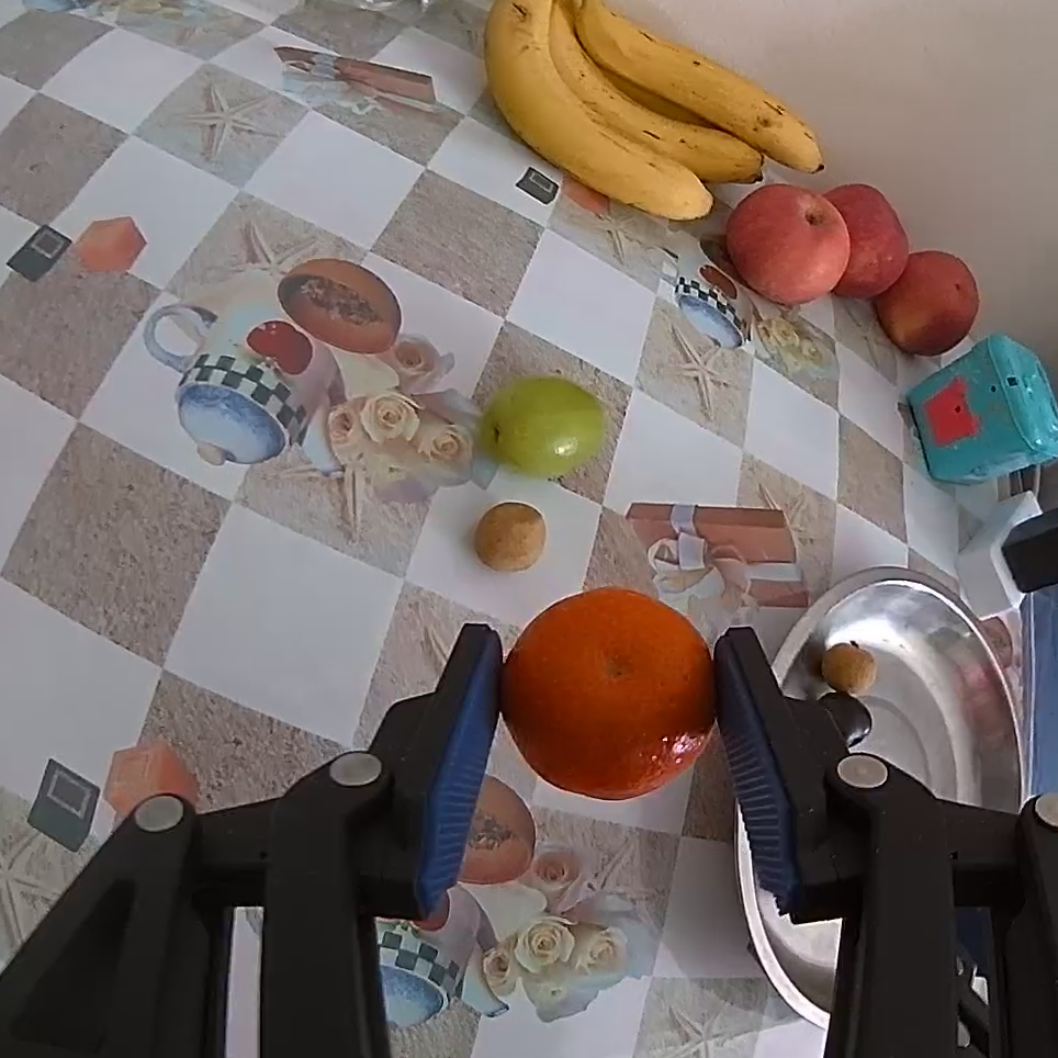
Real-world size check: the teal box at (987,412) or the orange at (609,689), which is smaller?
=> the orange
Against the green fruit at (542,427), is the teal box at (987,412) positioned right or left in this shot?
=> right
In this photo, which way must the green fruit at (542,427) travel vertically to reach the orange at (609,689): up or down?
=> down
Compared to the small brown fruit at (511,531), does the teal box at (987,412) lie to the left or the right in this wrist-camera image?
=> right
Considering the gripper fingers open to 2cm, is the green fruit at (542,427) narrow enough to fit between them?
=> no
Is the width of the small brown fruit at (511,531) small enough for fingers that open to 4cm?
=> yes
